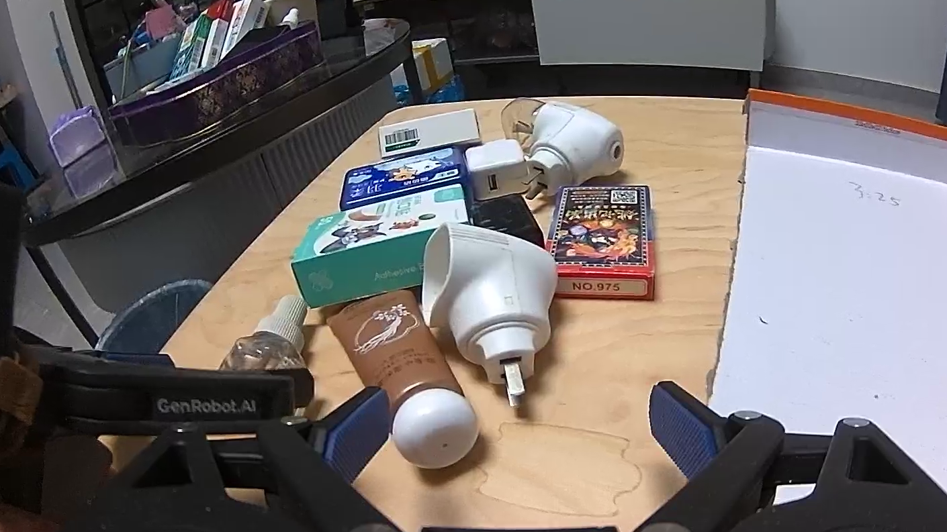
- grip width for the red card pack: 5.7 cm
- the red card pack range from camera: 26.2 cm
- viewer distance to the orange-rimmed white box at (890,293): 22.0 cm
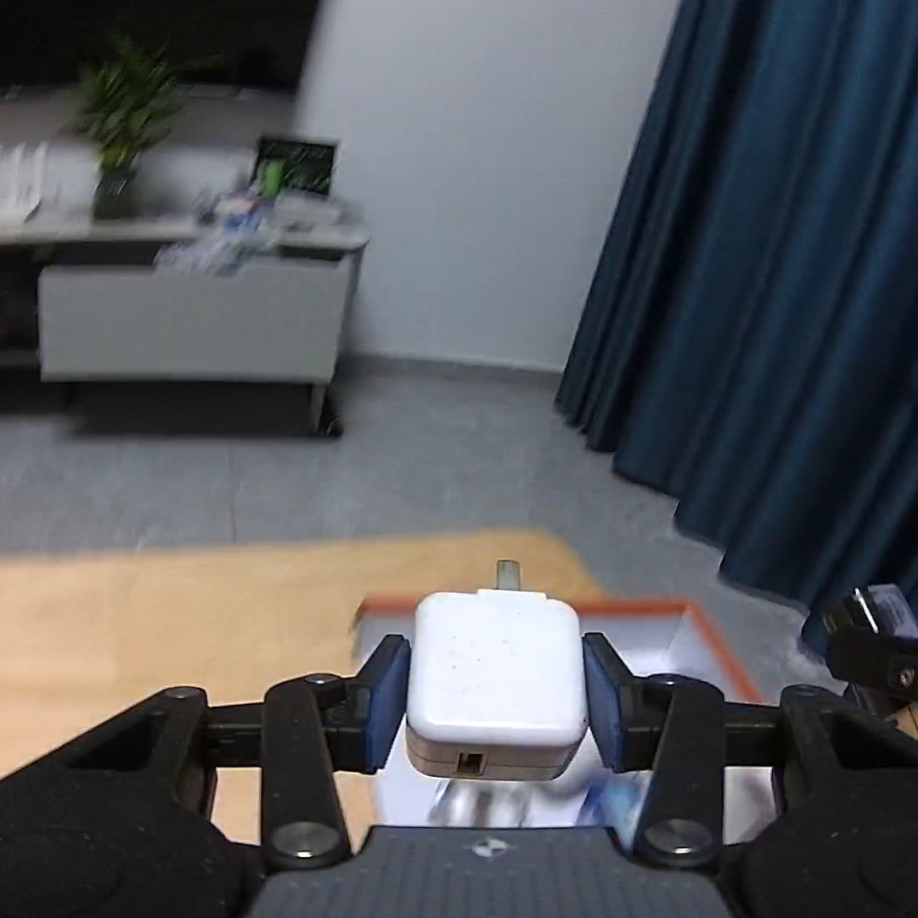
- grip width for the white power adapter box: 3.7 cm
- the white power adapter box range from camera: 13.0 cm
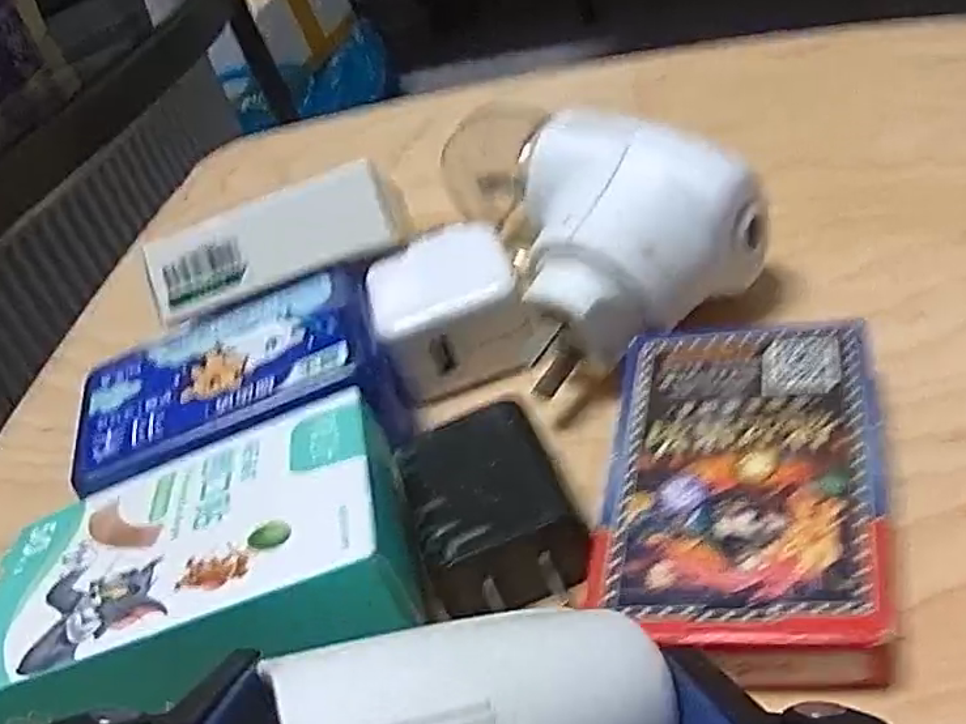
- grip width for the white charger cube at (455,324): 3.9 cm
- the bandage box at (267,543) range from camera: 19.0 cm
